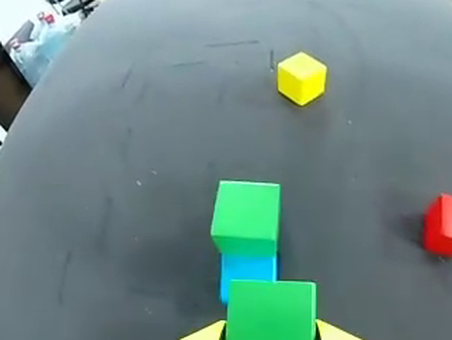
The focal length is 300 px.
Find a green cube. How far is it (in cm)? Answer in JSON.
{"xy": [270, 316], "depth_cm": 9.2}
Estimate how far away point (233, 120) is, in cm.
24.3
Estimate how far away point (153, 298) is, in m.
0.181
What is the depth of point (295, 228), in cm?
20.0
